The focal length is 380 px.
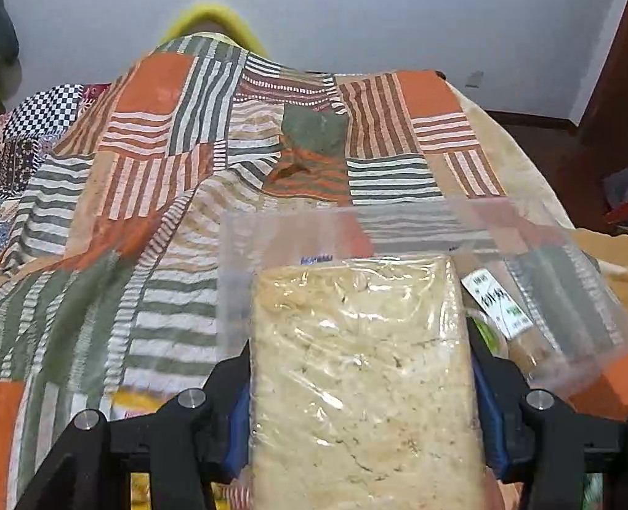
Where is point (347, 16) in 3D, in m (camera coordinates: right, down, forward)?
(0.109, -0.967, 1.317)

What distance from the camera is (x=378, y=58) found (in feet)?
4.880

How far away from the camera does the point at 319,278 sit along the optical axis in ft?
0.325

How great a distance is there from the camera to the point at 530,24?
1412 mm

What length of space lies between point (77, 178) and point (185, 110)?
20.8 cm

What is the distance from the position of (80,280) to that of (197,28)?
1352 mm

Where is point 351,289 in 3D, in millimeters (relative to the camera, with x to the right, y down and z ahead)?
(9, 9, 96)

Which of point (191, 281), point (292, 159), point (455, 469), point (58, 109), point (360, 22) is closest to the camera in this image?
point (455, 469)

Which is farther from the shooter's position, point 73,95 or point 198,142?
point 73,95

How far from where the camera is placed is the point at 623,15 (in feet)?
4.162

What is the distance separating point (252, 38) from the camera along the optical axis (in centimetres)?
132.3

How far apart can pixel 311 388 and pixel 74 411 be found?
9.11 inches

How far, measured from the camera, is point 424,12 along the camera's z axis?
1337 millimetres

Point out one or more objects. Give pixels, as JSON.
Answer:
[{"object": "clear plastic box", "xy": [552, 300]}]

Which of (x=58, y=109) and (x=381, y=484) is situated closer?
(x=381, y=484)

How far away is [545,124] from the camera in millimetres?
1912

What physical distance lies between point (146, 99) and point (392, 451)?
25.91 inches

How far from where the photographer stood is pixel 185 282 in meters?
0.306
